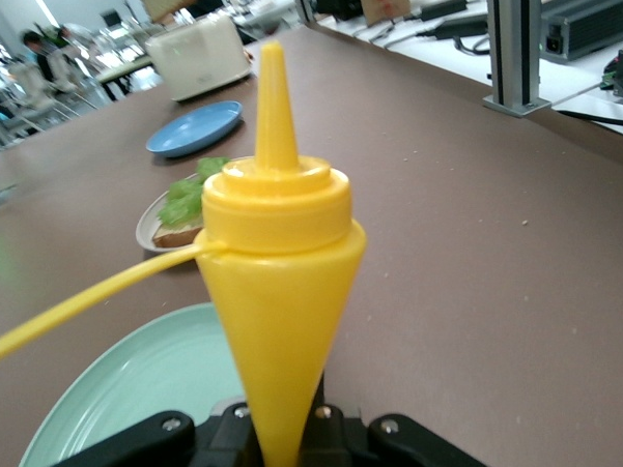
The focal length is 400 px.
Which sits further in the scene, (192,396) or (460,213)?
(460,213)

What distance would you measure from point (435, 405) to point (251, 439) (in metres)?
0.16

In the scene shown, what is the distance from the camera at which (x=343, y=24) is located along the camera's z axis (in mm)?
1245

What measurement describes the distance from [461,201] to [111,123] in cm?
110.5

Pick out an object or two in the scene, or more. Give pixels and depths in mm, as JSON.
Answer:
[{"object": "yellow squeeze bottle", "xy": [281, 267], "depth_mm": 88}]

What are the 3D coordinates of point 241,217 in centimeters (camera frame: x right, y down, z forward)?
(-1.5, -0.3, 8.9)

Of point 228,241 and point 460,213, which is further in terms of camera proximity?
point 460,213

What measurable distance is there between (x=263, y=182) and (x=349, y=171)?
416 millimetres

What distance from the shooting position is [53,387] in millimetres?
358

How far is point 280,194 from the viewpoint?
9.0 centimetres

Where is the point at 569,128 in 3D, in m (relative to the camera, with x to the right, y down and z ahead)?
(0.275, -0.112, 0.418)

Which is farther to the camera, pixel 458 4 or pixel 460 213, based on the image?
pixel 458 4

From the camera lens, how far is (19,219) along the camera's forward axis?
2.471 feet

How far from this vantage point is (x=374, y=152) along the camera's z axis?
1.687 feet

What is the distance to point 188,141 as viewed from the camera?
2.491ft

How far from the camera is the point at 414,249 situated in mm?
349

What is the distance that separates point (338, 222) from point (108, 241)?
1.789 ft

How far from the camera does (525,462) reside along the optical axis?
0.649ft
